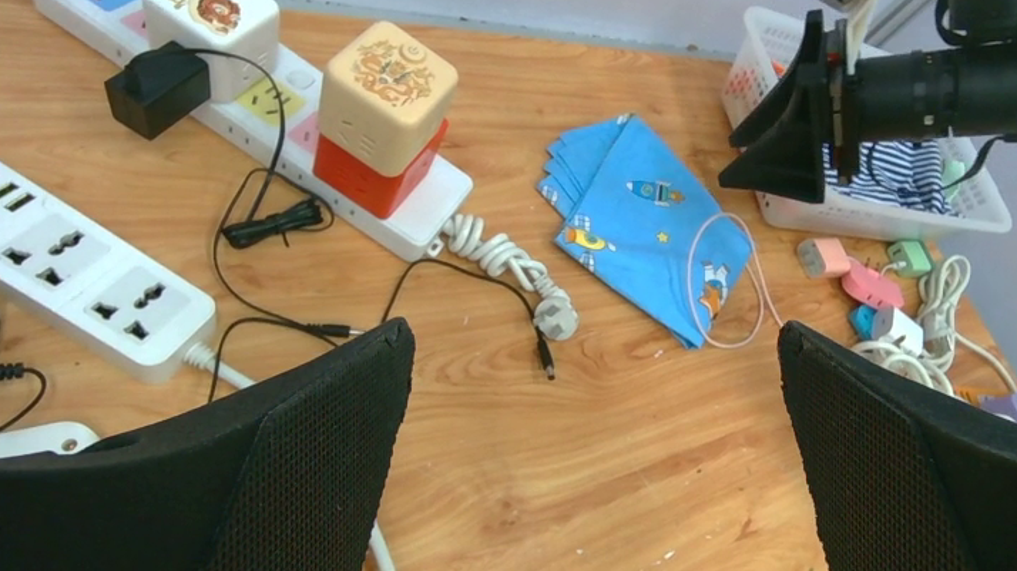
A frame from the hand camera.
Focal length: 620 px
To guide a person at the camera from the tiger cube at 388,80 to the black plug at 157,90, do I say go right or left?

left

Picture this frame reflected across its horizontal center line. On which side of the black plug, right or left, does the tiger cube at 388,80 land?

right

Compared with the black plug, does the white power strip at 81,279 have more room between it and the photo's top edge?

yes

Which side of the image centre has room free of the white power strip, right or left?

right

